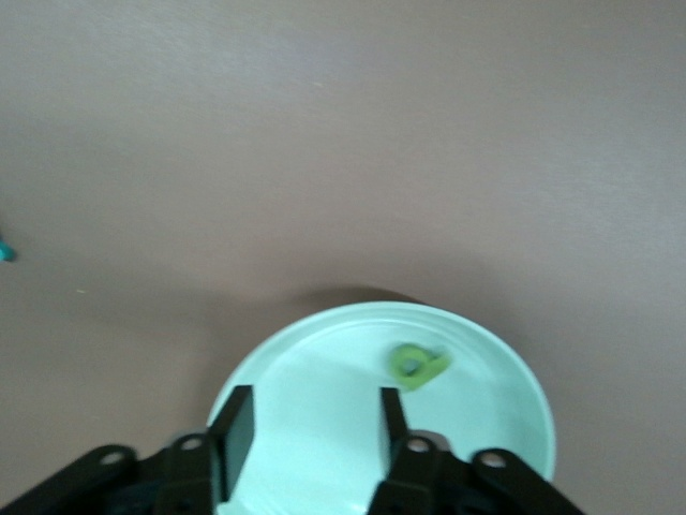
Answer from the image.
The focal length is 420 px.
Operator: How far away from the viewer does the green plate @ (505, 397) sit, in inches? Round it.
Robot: Somewhere near 9 in.
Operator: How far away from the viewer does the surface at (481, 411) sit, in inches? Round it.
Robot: Somewhere near 10 in.
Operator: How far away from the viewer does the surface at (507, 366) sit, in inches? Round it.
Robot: Somewhere near 9 in.
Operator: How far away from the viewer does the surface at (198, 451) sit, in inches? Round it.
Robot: Somewhere near 4 in.
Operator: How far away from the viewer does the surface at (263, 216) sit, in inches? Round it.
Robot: Somewhere near 9 in.
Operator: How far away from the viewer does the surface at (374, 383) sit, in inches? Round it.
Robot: Somewhere near 10 in.
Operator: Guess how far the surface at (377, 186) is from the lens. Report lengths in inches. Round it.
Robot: I'd say 9 in.
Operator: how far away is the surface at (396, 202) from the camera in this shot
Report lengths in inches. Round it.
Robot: 9 in.
